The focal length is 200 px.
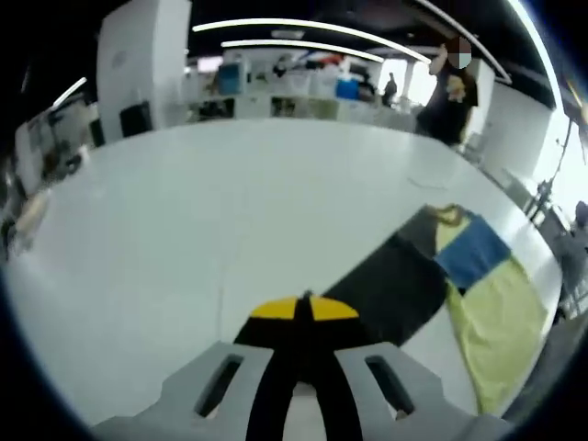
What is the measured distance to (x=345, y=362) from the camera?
51 mm

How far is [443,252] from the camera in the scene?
0.903ft

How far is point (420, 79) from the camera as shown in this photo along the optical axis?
3751 mm

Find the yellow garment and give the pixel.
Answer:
(491,317)

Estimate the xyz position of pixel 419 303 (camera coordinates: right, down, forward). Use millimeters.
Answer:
(157, 117, 205)

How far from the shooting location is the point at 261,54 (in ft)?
14.666

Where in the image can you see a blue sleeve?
(473, 255)

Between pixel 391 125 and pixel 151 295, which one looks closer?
pixel 151 295

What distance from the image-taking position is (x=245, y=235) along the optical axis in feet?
0.912

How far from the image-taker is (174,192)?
0.343 metres

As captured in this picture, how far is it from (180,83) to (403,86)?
19.317 feet

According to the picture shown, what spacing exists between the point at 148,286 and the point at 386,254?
1.126 feet

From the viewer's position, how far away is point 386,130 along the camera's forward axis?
887 millimetres

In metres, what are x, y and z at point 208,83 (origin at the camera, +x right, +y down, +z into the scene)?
(-1.089, -1.542, 1.711)

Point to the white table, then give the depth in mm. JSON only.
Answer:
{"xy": [230, 202], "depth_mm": 332}

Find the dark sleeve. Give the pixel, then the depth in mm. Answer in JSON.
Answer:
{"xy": [390, 289], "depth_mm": 223}

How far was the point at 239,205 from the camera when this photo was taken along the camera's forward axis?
0.330m

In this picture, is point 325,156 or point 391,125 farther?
point 391,125

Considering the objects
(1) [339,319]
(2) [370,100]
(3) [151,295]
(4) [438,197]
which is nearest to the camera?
(1) [339,319]

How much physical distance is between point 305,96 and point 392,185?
2.006 meters

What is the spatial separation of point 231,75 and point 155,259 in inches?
85.47
